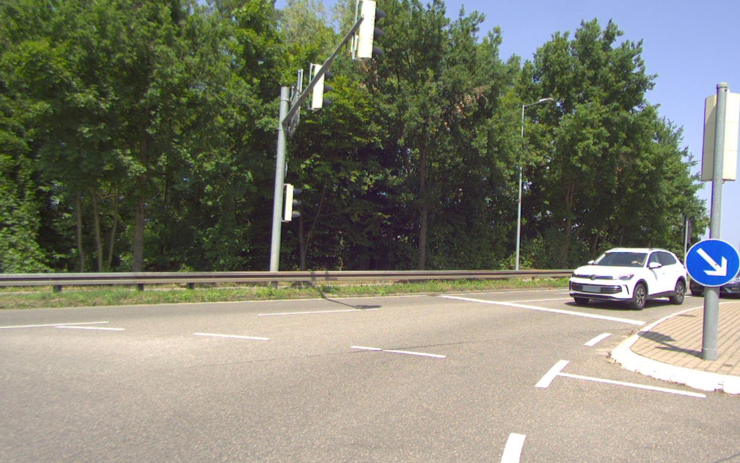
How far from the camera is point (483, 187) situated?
24436 millimetres

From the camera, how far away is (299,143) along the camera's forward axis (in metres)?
21.9

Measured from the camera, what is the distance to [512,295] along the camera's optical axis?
15099 mm

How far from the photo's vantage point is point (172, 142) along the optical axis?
1714 cm

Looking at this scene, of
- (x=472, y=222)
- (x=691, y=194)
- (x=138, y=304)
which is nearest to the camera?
(x=138, y=304)

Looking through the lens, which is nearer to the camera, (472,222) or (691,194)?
(472,222)

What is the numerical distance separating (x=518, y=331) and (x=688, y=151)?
3272 cm

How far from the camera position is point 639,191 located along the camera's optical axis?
1030 inches

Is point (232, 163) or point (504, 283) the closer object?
point (232, 163)

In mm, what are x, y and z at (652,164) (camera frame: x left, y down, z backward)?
(-15154, -3459, -25307)

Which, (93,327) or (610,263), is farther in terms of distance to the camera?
(610,263)

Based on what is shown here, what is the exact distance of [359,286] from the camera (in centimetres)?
1619

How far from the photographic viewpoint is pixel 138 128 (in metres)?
16.8

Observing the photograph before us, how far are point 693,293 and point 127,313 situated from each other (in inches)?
685

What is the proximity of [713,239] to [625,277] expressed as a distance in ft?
22.8

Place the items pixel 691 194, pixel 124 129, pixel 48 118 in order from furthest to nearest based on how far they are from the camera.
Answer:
pixel 691 194 > pixel 124 129 > pixel 48 118

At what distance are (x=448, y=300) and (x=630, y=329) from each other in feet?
17.5

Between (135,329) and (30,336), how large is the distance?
4.77 ft

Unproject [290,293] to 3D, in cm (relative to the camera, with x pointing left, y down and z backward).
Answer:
(244, 186, -1473)

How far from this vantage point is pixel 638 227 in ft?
127

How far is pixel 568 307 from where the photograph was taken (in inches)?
468

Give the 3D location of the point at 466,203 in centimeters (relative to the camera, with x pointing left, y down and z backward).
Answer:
(-496, -138, -2423)

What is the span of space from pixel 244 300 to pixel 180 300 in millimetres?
1680
